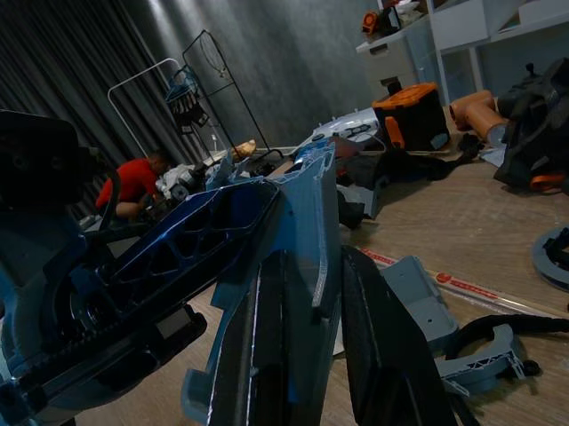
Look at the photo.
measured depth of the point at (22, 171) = 14.7 centimeters
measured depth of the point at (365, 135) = 58.9 centimeters
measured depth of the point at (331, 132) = 66.3 centimeters
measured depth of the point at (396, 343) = 6.8 centimeters
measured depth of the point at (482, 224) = 31.8 centimeters
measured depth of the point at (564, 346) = 19.5 centimeters
